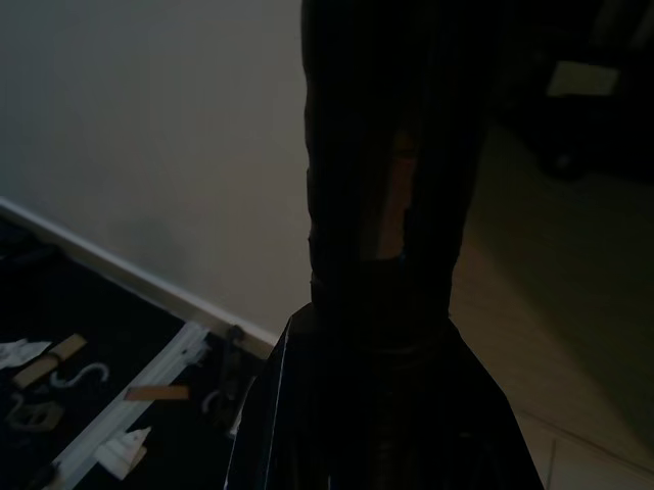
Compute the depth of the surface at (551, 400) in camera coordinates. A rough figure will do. 814 millimeters or so.
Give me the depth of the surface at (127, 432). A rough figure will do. 754 millimeters, roughly.
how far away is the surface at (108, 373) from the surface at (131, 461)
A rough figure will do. Around 195 millimeters, point to point.
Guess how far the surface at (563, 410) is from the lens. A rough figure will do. Around 804 millimeters.
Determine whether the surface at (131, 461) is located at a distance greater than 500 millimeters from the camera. Yes
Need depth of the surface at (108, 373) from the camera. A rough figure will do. I'd estimate 834 millimeters.
